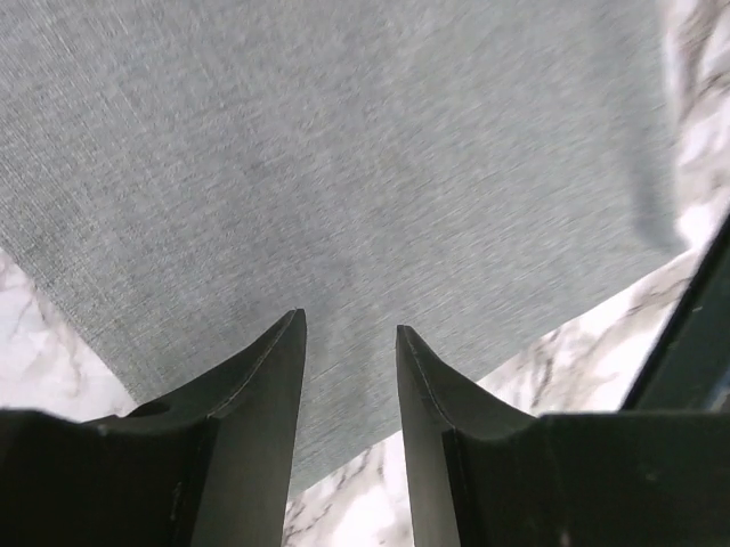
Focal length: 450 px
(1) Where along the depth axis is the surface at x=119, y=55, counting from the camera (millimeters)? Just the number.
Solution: 137
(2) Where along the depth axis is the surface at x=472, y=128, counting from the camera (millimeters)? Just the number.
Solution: 178
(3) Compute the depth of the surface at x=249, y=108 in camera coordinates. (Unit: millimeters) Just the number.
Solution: 153
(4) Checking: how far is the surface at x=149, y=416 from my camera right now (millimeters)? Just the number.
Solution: 73
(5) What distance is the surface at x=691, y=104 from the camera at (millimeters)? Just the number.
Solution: 210
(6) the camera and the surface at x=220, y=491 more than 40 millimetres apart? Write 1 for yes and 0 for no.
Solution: 1
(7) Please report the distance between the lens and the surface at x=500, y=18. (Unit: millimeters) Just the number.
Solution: 168
